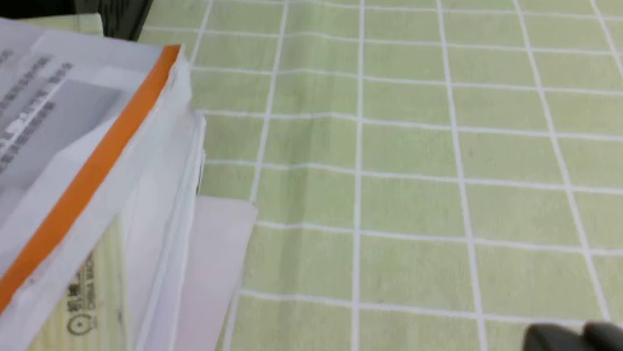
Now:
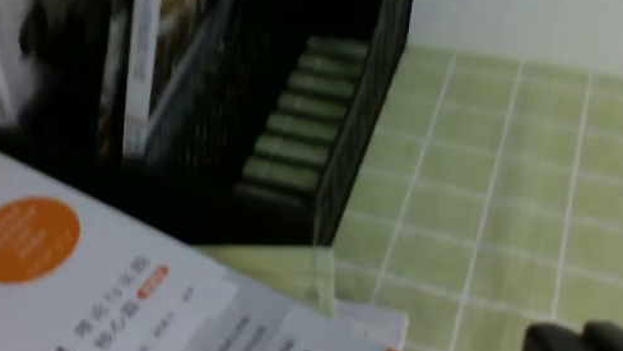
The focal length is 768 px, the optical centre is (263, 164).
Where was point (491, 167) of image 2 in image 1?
[280, 13]
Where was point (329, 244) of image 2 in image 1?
hidden
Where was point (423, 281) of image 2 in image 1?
[223, 108]
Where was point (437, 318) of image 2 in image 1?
[241, 135]
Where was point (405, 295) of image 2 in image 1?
[205, 121]
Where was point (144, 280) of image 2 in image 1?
out of view
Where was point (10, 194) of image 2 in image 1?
out of view
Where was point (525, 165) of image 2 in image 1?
[313, 7]
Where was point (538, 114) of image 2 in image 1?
out of view
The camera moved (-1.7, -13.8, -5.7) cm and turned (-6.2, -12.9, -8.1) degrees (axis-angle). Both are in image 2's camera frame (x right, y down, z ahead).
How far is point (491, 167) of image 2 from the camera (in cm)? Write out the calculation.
Same point in image 1: (280, 13)
Lens distortion: small
Corrected for the turn = (280, 13) rotated by (6.2, 12.9, 8.1) degrees = (489, -66)
Disparity in y = -66 − 167 = -233 px
Pixels from centre = -66 − 164 = -230 px
Depth = (focal length × move down − pixels from centre × move ahead) / disparity = (768 × (-13.8) − (-230) × (-5.7)) / (-233) = (-10598.4 − 1311) / (-233) = -11909.4 / (-233) = 51.1 cm
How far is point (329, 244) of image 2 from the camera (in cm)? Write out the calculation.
Same point in image 1: hidden, so can't triangulate
Depth ≈ 44.7 cm
